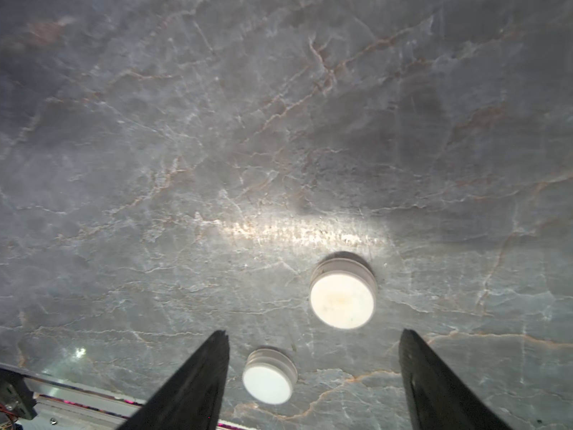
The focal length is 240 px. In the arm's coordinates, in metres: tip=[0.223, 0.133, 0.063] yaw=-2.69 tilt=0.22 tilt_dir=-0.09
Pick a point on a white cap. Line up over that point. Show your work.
White cap: at (344, 284)
Where the gripper would land: (328, 278)
Gap right in the picture ≈ 0.009 m
Gap up in the picture ≈ -0.002 m
Picture right, in the arm's axes = (cos(yaw), sin(yaw)) = (cos(-2.69), sin(-2.69)) = (-0.900, -0.436)
Picture up, in the arm's axes = (-sin(yaw), cos(yaw)) = (0.436, -0.900)
Move = gap right × picture right + gap up × picture up = 0.009 × (-0.900, -0.436) + (-0.002) × (0.436, -0.900) = (-0.009, -0.002) m
New position = tip + move = (0.223, 0.133) + (-0.009, -0.002) = (0.214, 0.131) m
Length of the move = √((-0.009)² + (-0.002)²) = 0.009 m
Lined up to begin with (within 0.02 m)? 0.009 < 0.02, so yes
